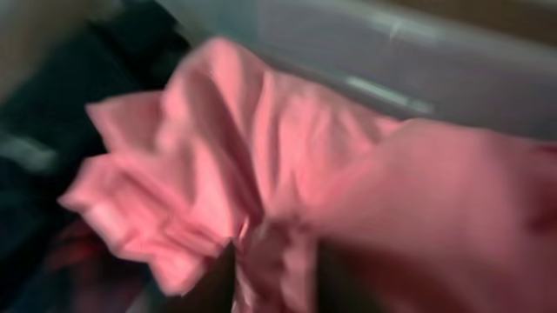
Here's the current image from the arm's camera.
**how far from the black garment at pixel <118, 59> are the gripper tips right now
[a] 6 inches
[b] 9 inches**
a

